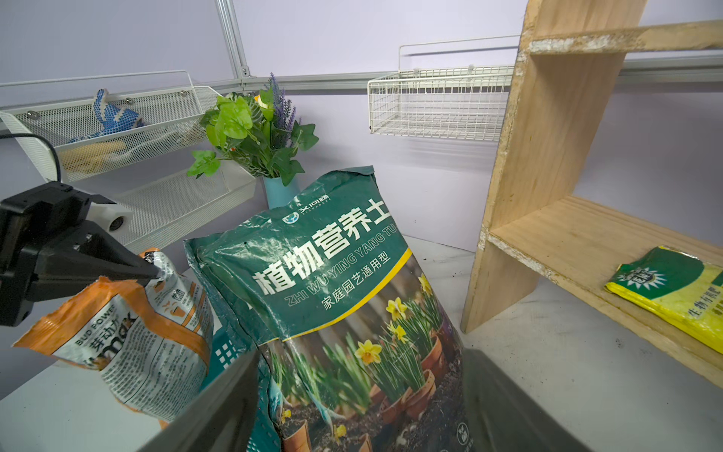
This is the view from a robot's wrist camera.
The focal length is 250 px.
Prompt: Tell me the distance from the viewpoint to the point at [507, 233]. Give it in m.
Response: Somewhere near 0.345 metres.

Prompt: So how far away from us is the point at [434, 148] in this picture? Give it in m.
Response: Somewhere near 0.582 metres.

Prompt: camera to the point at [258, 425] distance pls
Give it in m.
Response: 0.281 metres or so.

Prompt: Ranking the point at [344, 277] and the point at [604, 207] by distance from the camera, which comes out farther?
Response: My answer is the point at [604, 207].

